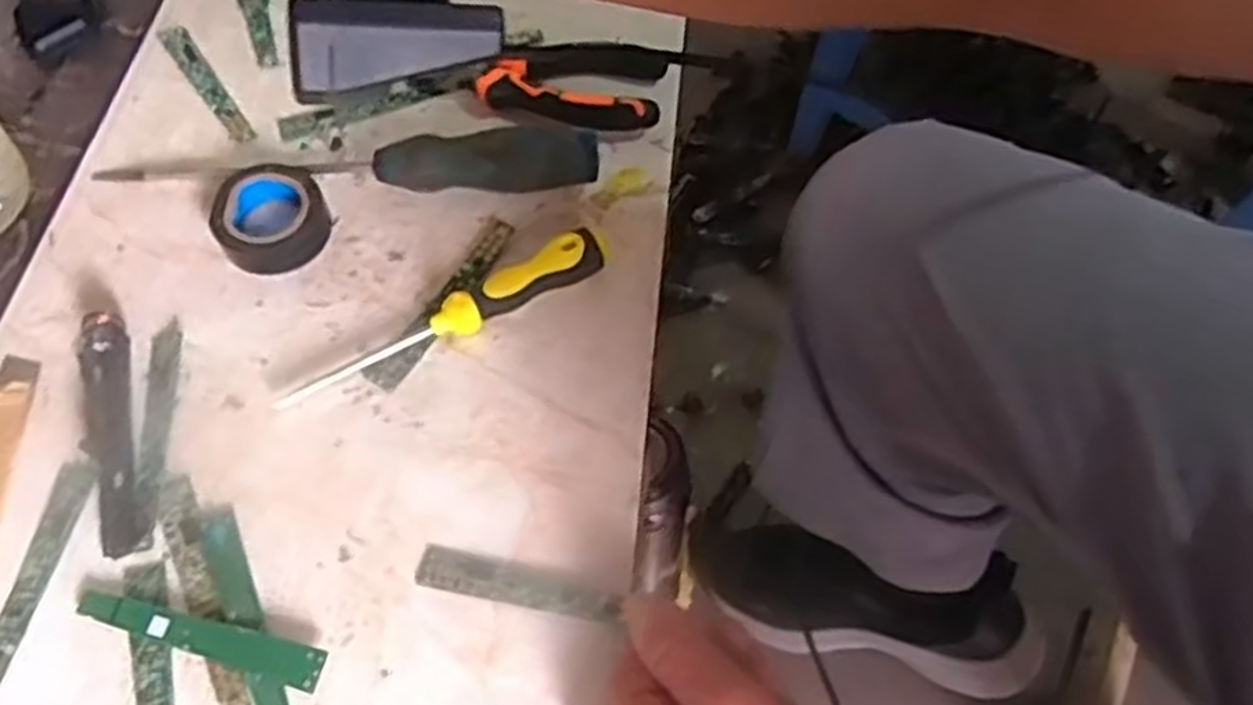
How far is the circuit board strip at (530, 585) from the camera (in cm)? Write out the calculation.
Opposite edges: (418, 563), (621, 607)
True size ≈ 7.9 cm
Apparent size = sqrt((621 - 418)^2 + (607 - 563)^2) = 208 px
Focal length ≈ 960 px
Distance from the camera = focal length * true size / apparent size = 960 * 7.9 / 208 = 36.5 cm
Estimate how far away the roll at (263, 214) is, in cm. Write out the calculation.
Opposite edges: (207, 220), (333, 220)
True size ≈ 5.9 cm
Apparent size = 333 - 207 = 126 px
Distance from the camera = focal length * true size / apparent size = 960 * 5.9 / 126 = 45.0 cm
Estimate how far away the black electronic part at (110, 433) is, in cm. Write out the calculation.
Opposite edges: (97, 308), (127, 557)
True size ≈ 10.4 cm
Apparent size = sqrt((127 - 97)^2 + (557 - 308)^2) = 251 px
Distance from the camera = focal length * true size / apparent size = 960 * 10.4 / 251 = 39.8 cm
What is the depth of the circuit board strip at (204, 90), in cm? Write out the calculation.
Opposite edges: (167, 28), (246, 143)
True size ≈ 7.4 cm
Apparent size = sqrt((246 - 167)^2 + (143 - 28)^2) = 140 px
Distance from the camera = focal length * true size / apparent size = 960 * 7.4 / 140 = 50.7 cm
